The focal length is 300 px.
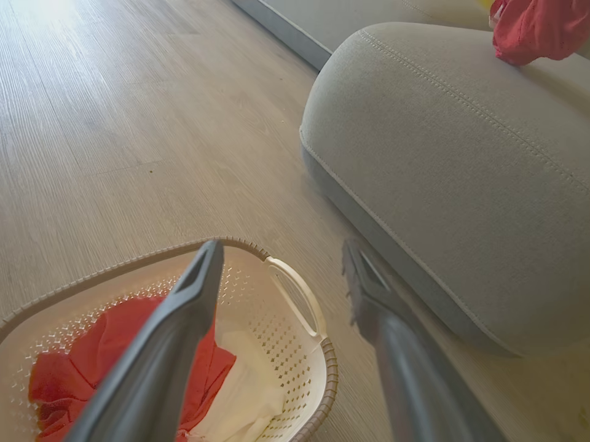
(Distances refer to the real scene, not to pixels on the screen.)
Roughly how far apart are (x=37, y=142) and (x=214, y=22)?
90.3cm

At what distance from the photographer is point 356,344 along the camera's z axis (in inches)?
19.71

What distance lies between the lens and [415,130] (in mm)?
427

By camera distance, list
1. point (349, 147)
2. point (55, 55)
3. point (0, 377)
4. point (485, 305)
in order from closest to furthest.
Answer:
1. point (0, 377)
2. point (485, 305)
3. point (349, 147)
4. point (55, 55)

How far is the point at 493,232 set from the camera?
0.390 meters

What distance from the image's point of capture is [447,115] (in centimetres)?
39.8

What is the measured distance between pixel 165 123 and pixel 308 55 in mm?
660

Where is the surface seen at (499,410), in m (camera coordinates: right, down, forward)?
(0.343, 0.318, 0.500)

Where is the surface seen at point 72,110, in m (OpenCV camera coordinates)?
(-0.508, -0.254, 0.658)

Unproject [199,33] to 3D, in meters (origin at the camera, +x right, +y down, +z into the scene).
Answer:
(-0.355, -0.697, 1.074)

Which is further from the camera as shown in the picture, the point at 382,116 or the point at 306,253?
the point at 306,253

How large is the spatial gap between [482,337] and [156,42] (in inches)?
46.27

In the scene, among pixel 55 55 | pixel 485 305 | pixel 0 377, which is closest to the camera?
pixel 0 377

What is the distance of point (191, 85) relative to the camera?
0.846m

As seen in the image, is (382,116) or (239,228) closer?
(382,116)

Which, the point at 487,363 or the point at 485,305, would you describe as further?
the point at 487,363

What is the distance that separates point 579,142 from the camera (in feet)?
1.119

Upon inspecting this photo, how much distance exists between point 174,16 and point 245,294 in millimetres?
1200

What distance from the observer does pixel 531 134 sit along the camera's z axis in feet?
1.160

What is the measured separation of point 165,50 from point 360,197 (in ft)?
2.734

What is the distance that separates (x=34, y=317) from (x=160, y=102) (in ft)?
2.108

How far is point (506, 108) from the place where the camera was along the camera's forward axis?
0.370 metres

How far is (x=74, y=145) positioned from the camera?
1.962 ft
